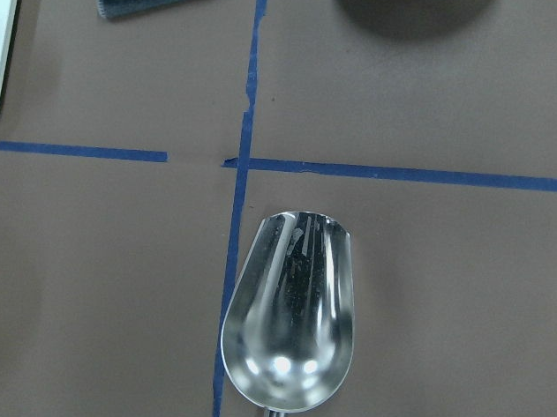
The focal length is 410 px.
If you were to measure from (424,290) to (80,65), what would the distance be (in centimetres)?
37.3

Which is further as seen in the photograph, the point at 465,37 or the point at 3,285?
the point at 3,285

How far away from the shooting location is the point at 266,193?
1.147 ft

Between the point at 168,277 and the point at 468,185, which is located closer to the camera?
the point at 468,185

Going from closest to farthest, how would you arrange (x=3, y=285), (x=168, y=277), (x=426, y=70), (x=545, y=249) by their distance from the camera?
1. (x=545, y=249)
2. (x=426, y=70)
3. (x=168, y=277)
4. (x=3, y=285)

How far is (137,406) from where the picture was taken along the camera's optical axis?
1.193ft

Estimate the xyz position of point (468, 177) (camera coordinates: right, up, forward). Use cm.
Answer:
(14.8, 2.4, 31.8)

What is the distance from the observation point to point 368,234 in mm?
331

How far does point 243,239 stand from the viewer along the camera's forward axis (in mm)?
352

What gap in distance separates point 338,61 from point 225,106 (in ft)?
0.343

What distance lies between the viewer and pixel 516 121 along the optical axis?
1.029 feet

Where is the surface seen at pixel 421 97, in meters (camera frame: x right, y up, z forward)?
(0.115, 0.090, 0.328)

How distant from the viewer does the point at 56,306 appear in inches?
15.13

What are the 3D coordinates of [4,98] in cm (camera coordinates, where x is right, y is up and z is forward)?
(-27.5, 11.1, 40.7)

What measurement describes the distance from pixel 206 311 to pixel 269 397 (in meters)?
0.090

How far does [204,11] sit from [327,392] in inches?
13.37

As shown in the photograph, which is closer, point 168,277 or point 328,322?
point 328,322

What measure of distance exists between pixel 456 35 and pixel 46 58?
38.0 centimetres

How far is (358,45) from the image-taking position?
0.340m

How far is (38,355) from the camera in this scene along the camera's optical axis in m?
0.386

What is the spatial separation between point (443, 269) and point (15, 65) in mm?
446

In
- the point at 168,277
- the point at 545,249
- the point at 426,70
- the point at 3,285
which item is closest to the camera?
the point at 545,249

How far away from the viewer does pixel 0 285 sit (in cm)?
39.7
